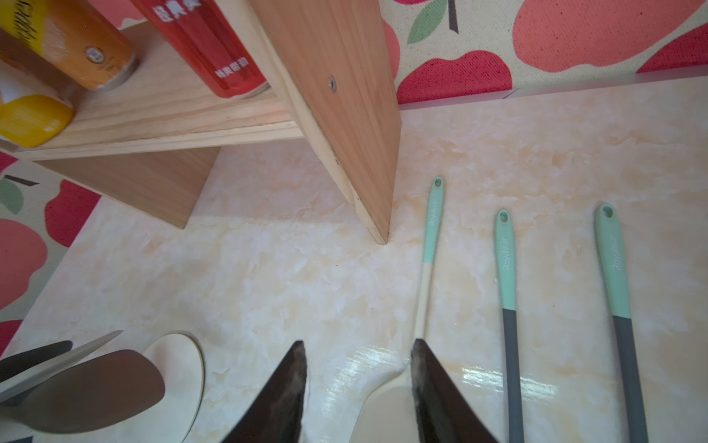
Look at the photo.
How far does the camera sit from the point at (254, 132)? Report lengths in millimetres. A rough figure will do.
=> 167 millimeters
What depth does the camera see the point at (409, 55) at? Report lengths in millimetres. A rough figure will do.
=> 377 millimeters
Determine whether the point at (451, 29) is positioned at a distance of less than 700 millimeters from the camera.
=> yes
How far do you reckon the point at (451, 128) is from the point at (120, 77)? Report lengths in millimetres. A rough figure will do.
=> 407 millimeters
